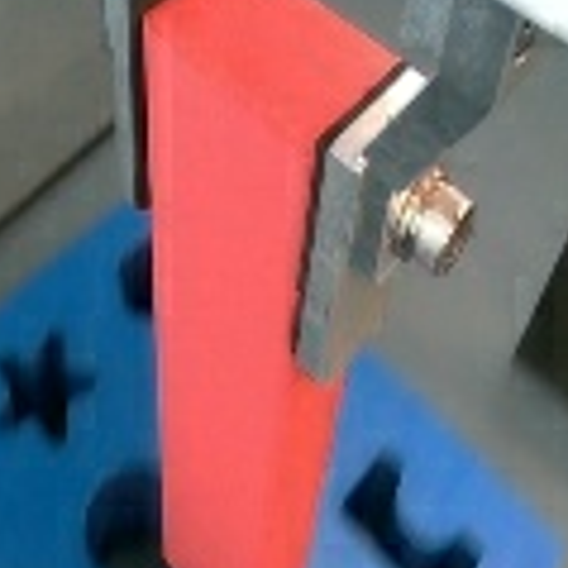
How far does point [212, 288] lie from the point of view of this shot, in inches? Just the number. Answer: 6.0
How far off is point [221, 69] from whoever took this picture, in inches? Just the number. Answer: 5.1
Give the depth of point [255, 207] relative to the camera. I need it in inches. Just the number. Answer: 5.3
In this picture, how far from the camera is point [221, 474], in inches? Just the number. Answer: 7.3
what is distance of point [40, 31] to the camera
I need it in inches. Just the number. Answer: 16.9
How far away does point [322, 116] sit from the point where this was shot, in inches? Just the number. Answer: 4.9
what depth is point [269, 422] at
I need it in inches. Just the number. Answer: 6.3
